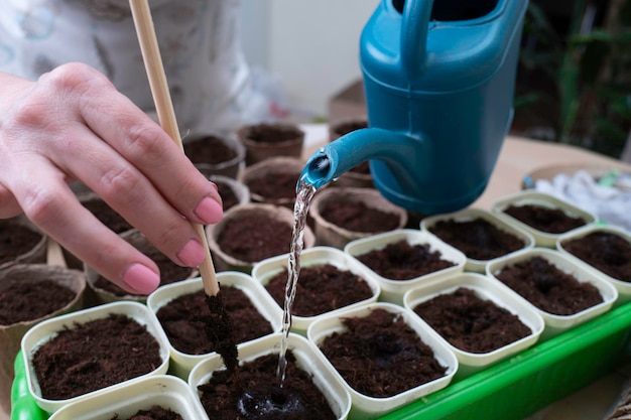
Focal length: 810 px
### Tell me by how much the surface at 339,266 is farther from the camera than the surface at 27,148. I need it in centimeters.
I'd say 16.2cm.

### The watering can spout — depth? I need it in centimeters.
44.3cm, roughly.

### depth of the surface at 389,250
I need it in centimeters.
53.9cm, roughly.

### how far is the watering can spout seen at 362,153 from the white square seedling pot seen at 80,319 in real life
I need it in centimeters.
About 18.4cm, straight-line.

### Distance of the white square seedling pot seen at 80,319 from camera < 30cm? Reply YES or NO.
NO

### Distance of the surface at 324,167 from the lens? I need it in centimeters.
Estimated at 41.0cm.

